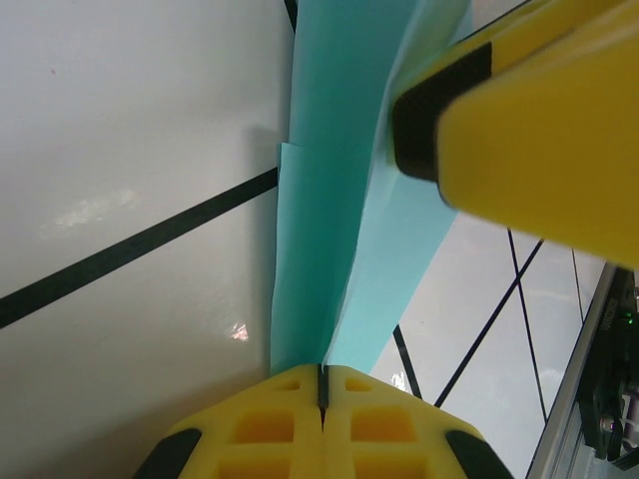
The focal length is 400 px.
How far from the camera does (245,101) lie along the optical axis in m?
0.087

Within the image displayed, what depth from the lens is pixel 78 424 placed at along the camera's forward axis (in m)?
0.064

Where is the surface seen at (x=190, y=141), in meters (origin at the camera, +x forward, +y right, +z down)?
(0.078, -0.025, -0.020)

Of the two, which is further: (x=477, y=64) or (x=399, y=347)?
(x=399, y=347)

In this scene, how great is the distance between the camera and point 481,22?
0.170m

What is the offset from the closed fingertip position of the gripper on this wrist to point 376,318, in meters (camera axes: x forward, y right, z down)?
(0.024, 0.016, -0.011)

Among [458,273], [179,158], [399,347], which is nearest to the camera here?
[179,158]

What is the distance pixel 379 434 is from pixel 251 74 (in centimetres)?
7.9

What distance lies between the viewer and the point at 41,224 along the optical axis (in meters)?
0.061

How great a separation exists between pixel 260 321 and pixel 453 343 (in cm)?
9.3

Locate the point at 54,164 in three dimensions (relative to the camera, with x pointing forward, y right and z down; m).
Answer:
(0.062, -0.042, -0.012)

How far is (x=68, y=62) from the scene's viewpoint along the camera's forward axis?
0.063 metres

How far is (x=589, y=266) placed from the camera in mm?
312

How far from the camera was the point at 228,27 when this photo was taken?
0.084m

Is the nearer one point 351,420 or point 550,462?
point 351,420

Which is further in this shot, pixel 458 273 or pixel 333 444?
pixel 458 273

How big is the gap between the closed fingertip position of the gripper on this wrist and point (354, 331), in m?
0.021

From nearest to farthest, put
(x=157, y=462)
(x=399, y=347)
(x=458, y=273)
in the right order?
(x=157, y=462) < (x=399, y=347) < (x=458, y=273)

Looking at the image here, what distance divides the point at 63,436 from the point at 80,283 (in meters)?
0.024

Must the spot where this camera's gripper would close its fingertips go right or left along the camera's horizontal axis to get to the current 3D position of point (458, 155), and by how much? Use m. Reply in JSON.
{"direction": "right", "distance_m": 0.018}

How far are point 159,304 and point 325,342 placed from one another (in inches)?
1.70

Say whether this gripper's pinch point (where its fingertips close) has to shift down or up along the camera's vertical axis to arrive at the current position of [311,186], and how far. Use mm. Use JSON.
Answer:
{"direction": "up", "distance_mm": 48}

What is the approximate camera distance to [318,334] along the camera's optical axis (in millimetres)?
99

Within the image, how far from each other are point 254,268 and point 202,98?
3.7cm

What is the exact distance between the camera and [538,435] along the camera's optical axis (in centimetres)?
22.2

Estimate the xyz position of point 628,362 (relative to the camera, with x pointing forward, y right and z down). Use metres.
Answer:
(0.320, 0.254, 0.099)

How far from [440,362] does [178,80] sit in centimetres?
12.6
